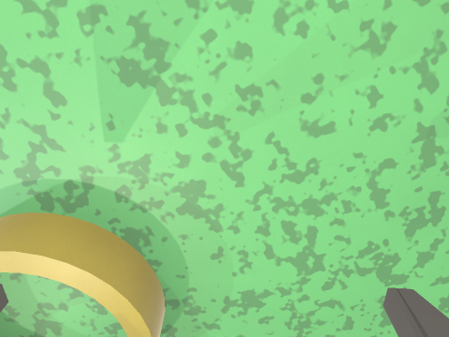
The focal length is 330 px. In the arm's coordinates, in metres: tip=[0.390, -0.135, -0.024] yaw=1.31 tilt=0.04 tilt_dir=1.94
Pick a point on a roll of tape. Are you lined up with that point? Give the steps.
Roll of tape: pixel (74, 265)
Going straight down, the gripper lands at: (206, 205)
Error right in the image ~ -0.044 m
Error up in the image ~ -0.011 m
Image right, in the arm's axes = (cos(yaw), sin(yaw)) = (cos(1.31), sin(1.31)) = (0.258, 0.966)
Image up, in the arm's axes = (-sin(yaw), cos(yaw)) = (-0.966, 0.258)
Move = error right * image right + error up * image up = -0.044 * (0.258, 0.966) + (-0.011) * (-0.966, 0.258) = (-0.001, -0.045) m
Goal = tip + move = (0.390, -0.135) + (-0.001, -0.045) = (0.389, -0.180) m
Length of the move = sqrt((-0.001)**2 + (-0.045)**2) = 0.045 m
Lined up (within 0.02 m)? 0.045 >= 0.02, so no
